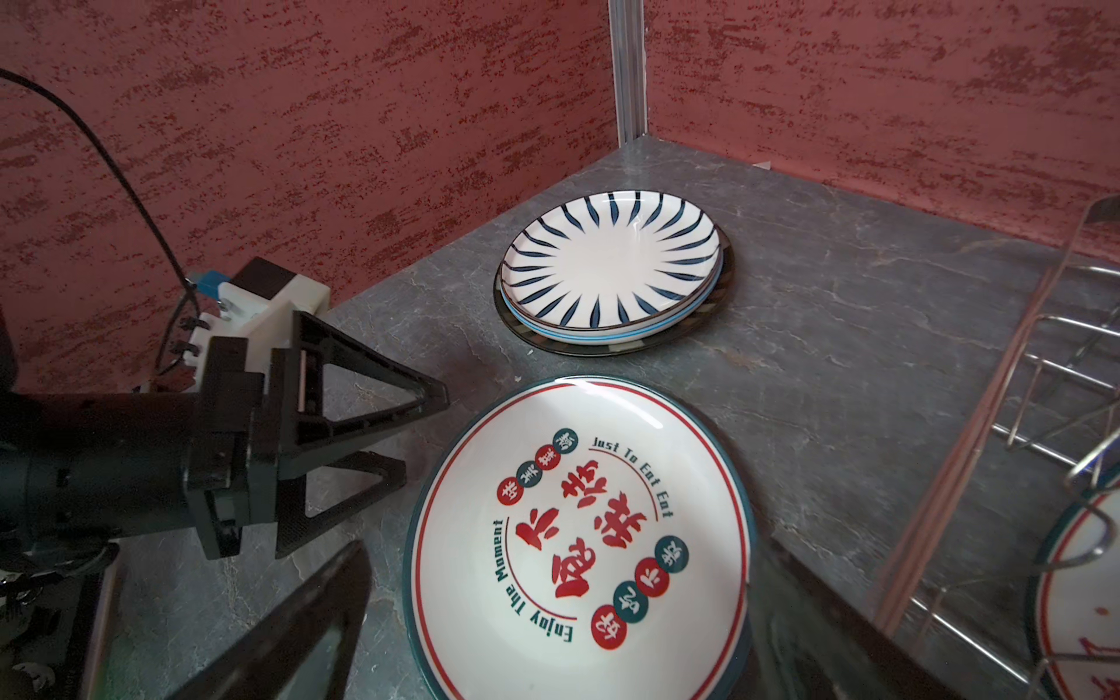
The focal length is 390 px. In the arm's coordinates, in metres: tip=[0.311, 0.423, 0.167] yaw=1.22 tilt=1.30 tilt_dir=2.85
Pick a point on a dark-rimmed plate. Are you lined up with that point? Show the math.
Dark-rimmed plate: pixel (611, 350)
Going straight down, the gripper lands at: (611, 678)
Error right in the image: about 0.024 m
Error up in the image: about 0.182 m
Image right, in the arm's axes = (cos(yaw), sin(yaw)) = (cos(1.22), sin(1.22)) = (0.344, 0.939)
Image up, in the arm's axes = (-sin(yaw), cos(yaw)) = (-0.939, 0.344)
Move = error right * image right + error up * image up = 0.024 * (0.344, 0.939) + 0.182 * (-0.939, 0.344) = (-0.163, 0.085) m
Target = tip + move = (0.311, 0.423) + (-0.163, 0.085) = (0.148, 0.508) m
Distance to move = sqrt((-0.163)^2 + 0.085^2) = 0.184 m
Lined up (within 0.02 m)? 0.184 >= 0.02, so no
